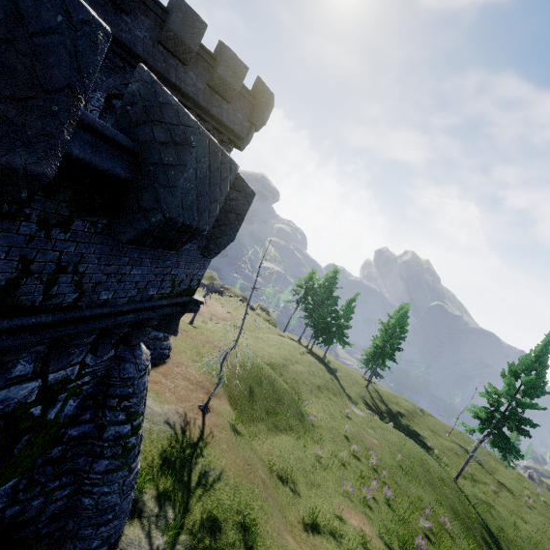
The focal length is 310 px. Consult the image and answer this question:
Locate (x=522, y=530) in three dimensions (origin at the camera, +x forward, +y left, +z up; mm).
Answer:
(27252, -21248, -21872)

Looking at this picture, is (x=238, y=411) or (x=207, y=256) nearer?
(x=207, y=256)

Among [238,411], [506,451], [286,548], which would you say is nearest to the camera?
[286,548]

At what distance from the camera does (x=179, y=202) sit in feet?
13.7

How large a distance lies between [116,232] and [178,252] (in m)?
2.03

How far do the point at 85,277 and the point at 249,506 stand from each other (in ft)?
36.3

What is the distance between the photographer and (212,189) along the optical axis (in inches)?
190

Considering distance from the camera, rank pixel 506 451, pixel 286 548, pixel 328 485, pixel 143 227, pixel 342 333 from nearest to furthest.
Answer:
pixel 143 227 < pixel 286 548 < pixel 328 485 < pixel 506 451 < pixel 342 333

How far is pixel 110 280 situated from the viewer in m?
4.84

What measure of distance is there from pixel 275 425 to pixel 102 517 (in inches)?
531

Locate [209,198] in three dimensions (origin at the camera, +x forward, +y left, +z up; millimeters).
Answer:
(4860, 1043, 1216)

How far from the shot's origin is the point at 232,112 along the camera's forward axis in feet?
50.4

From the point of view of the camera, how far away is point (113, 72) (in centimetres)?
1204

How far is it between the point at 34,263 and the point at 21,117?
201 cm

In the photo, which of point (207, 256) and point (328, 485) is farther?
point (328, 485)

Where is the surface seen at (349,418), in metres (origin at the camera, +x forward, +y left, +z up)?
(27.12, -6.42, -12.32)

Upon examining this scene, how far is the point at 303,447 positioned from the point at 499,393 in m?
19.2

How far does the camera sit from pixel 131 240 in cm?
426

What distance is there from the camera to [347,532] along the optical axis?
13.7m

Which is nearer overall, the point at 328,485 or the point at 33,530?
the point at 33,530

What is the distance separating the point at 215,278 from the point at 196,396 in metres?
58.3

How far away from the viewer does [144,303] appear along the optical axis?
5.97m

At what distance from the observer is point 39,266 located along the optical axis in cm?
361
